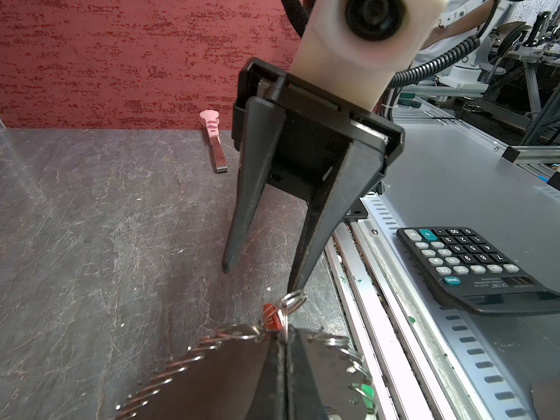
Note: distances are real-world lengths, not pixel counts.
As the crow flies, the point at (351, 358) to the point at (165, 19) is 67.2 centimetres.
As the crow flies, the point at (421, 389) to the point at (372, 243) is 15.9 centimetres.
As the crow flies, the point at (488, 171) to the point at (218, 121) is 62.8 centimetres.
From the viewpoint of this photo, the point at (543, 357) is 22.5 centimetres away.
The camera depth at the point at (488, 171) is 50.4 centimetres.
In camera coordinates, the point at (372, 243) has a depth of 32.9 centimetres.
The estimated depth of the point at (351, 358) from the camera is 9.7 centimetres.
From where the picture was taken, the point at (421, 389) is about 21.1 centimetres away.
